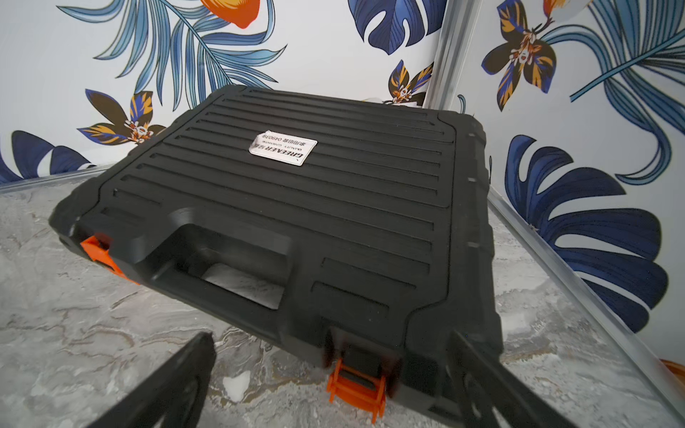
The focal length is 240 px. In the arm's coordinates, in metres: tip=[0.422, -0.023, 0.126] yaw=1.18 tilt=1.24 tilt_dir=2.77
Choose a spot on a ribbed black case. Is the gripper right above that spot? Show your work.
Ribbed black case: pixel (296, 207)
Going straight down, the gripper lands at: (338, 387)
Offset right in the picture ≈ -0.032 m
Offset up in the picture ≈ 0.108 m
Picture right, in the arm's axes = (cos(yaw), sin(yaw)) = (cos(1.18), sin(1.18)) = (0.381, 0.925)
Picture up, in the arm's axes = (-sin(yaw), cos(yaw)) = (-0.925, 0.381)
Move = offset right × picture right + offset up × picture up = -0.032 × (0.381, 0.925) + 0.108 × (-0.925, 0.381) = (-0.112, 0.012) m
New position = tip + move = (0.422, -0.023) + (-0.112, 0.012) = (0.310, -0.011) m
Length of the move = √((-0.112)² + 0.012²) = 0.113 m
Lined up (within 0.02 m)? 0.113 ≥ 0.02, so no
